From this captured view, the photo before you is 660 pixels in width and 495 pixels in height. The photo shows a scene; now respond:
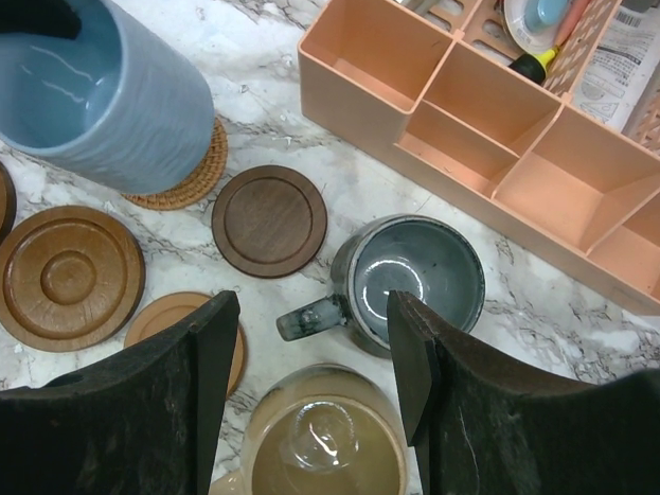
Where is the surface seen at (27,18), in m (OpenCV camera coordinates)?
(-0.155, -0.117, 0.212)

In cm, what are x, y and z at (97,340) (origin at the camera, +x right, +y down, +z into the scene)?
(-16.9, 6.8, 30.2)

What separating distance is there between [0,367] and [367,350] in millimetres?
272

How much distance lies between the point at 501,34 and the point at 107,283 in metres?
0.385

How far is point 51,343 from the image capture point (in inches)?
11.82

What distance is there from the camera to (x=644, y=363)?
0.328m

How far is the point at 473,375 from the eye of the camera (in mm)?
71

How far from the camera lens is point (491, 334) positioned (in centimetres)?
32.6

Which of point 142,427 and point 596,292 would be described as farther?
point 596,292

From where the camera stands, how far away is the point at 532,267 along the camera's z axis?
33.6 cm

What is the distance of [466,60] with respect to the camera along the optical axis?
27.4 cm

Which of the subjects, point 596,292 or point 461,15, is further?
point 461,15

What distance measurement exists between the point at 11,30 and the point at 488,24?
349 millimetres

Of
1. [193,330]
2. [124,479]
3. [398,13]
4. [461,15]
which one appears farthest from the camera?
[461,15]

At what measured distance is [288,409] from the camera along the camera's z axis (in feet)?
0.723

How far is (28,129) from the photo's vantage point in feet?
0.767

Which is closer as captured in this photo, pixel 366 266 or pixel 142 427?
pixel 142 427

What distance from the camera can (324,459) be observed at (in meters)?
0.278

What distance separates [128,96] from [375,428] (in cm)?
22.0

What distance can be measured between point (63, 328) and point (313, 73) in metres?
0.256

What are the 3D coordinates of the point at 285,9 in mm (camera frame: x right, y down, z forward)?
(-39, -207, 359)

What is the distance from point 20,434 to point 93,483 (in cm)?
1.9

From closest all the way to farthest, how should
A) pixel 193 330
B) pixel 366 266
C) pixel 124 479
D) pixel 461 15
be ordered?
pixel 124 479, pixel 193 330, pixel 366 266, pixel 461 15
